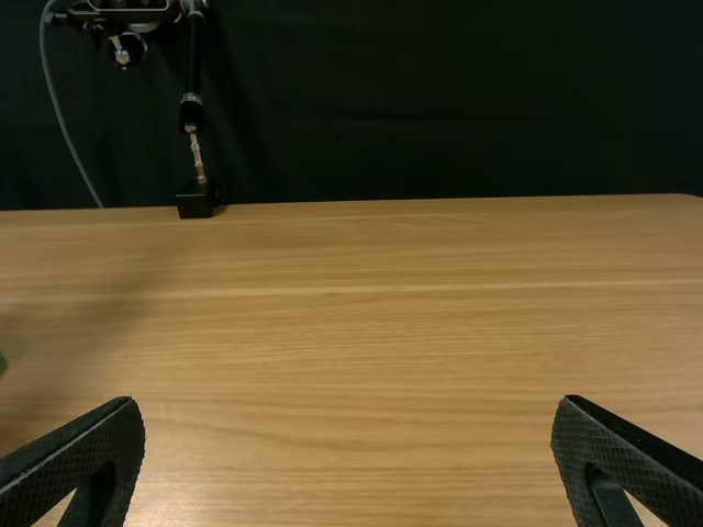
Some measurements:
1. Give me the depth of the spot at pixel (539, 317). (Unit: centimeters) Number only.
37.2
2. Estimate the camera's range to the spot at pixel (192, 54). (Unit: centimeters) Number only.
59.5
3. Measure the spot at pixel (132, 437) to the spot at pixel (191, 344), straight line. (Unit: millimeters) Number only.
282
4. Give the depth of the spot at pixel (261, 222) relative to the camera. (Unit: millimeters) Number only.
568
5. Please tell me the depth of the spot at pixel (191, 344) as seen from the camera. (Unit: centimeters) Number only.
36.0
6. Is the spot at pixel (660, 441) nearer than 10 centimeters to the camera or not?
Yes.
